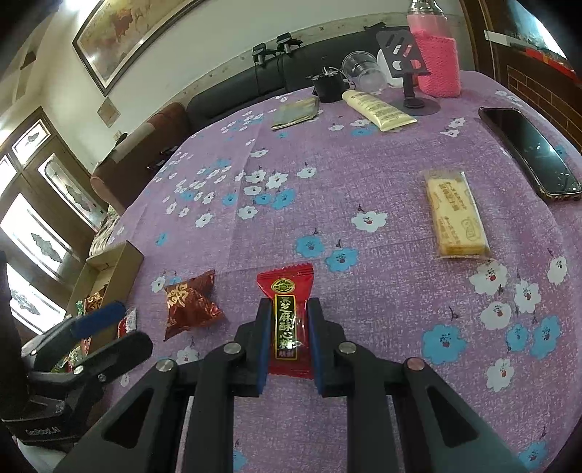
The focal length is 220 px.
Q1. If you measured from the camera, would the slim red candy packet seen at (286, 320) or point (263, 158) be closer?
A1. slim red candy packet seen at (286, 320)

Q2. depth of point (280, 115)
I need it in millimeters.
A2. 377

Q3. how far is point (263, 158) from the slim red candy packet seen at (286, 320) in real life
I need it in millimeters.
A3. 245

